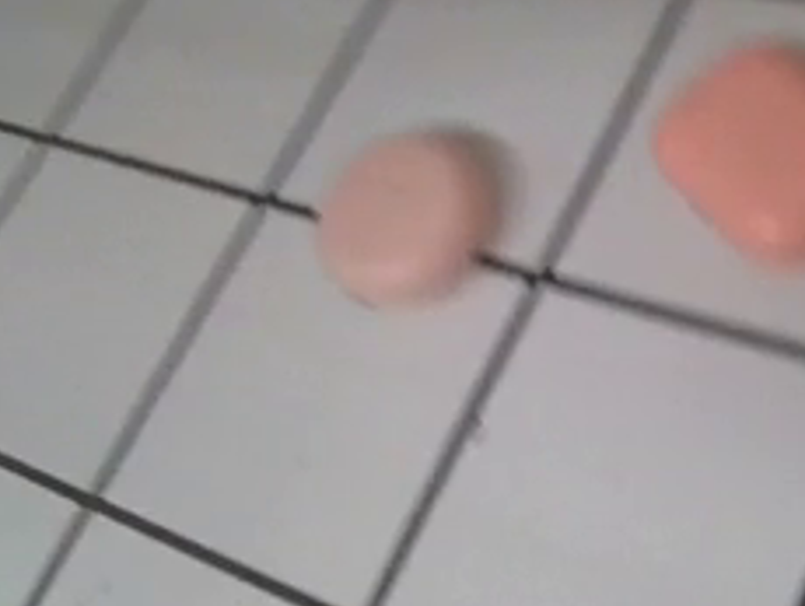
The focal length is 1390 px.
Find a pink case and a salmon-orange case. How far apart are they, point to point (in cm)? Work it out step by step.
Pink case: pixel (407, 215), depth ≈ 36.2 cm
Salmon-orange case: pixel (778, 152), depth ≈ 33.0 cm
Difference across the image ≈ 9.4 cm
Depth difference = 36.2 − 33.0 = 3.2 cm
Total distance = √(difference across the image² + depth difference²) = √(9.4² + 3.2²) = 9.9 cm
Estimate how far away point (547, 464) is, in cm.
33.8
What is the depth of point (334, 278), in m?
0.368
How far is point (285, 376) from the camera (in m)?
0.378
